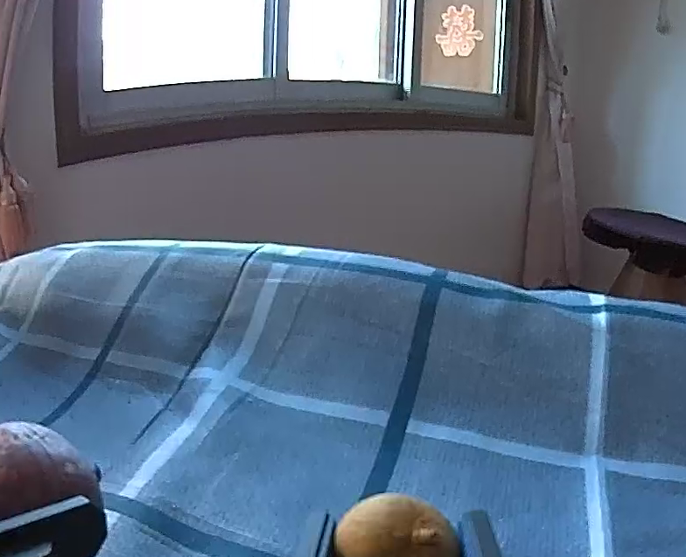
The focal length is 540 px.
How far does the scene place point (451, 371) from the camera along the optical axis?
291mm

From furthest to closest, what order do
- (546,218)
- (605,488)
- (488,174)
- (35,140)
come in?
(546,218), (488,174), (35,140), (605,488)

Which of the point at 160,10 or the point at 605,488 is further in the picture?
the point at 160,10

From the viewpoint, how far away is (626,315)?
28.6cm

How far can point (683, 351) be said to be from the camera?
0.262 meters

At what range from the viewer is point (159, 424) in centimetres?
27.4

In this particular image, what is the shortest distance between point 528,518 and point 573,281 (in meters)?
2.316

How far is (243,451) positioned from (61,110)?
3.516ft

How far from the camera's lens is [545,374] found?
27.7cm

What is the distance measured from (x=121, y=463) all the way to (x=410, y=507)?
0.651ft

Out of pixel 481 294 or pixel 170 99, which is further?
pixel 170 99

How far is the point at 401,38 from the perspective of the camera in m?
1.734

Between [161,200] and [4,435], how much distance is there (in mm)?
1191

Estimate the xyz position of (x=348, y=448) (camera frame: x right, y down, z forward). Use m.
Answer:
(0.002, 0.083, 0.255)

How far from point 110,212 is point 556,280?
1.900 m

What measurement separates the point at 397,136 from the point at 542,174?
33.76 inches

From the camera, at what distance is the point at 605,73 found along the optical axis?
2.160 metres

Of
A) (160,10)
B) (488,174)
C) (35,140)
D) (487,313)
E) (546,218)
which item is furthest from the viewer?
(546,218)

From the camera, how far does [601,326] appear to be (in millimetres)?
284

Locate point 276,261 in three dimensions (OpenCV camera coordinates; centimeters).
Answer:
(-4.5, -1.3, 36.7)

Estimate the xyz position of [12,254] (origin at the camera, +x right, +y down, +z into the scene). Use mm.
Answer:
(-658, -81, 928)

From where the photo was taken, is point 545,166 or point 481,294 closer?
point 481,294

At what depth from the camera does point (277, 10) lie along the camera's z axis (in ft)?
4.539
